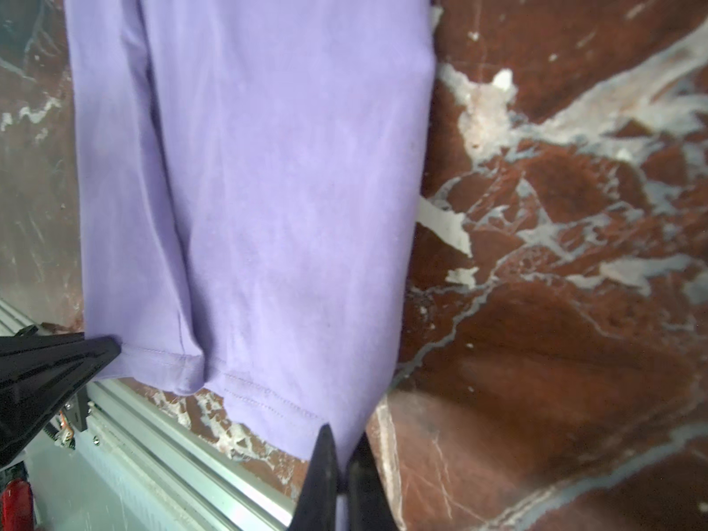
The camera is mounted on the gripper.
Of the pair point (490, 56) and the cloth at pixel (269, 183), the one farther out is the cloth at pixel (269, 183).
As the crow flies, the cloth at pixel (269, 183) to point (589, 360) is 12 centimetres.
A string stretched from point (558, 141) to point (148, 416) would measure 32 centimetres.
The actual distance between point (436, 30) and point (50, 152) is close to 36 centimetres.
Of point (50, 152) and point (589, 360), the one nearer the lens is point (589, 360).
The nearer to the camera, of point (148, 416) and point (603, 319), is point (603, 319).
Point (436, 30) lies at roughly 10 centimetres from the camera.
